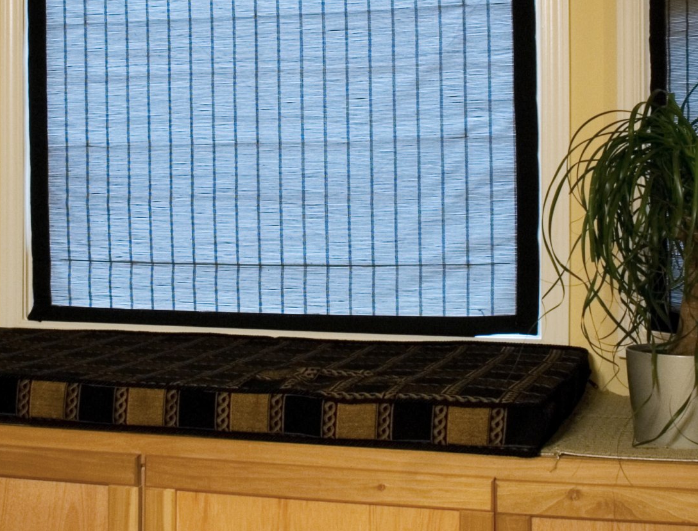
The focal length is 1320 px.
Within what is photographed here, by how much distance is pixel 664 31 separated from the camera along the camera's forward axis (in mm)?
3188

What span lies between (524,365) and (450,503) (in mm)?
520

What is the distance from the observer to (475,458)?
265cm

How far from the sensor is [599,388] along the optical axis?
134 inches

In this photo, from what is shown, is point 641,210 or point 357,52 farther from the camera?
point 357,52

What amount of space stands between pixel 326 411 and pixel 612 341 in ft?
3.20

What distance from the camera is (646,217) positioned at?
8.66 feet

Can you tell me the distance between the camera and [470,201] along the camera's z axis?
3.46 metres

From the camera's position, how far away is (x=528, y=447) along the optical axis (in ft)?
8.57

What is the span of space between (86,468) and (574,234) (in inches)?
53.6

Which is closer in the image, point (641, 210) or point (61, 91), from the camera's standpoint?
point (641, 210)

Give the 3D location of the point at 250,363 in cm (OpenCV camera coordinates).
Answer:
(-23, 23, 309)

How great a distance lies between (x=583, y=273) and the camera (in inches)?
133

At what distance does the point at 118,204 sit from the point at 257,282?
0.45 meters

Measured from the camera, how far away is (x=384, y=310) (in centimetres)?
353

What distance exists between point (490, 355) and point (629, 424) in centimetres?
43

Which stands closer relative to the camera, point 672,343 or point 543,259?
point 672,343

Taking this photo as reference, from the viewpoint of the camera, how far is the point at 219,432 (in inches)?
108

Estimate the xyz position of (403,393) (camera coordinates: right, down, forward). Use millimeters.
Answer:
(105, 255, 2705)

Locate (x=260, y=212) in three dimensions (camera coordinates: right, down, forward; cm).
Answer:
(-24, -14, 357)

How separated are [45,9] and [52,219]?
23.4 inches
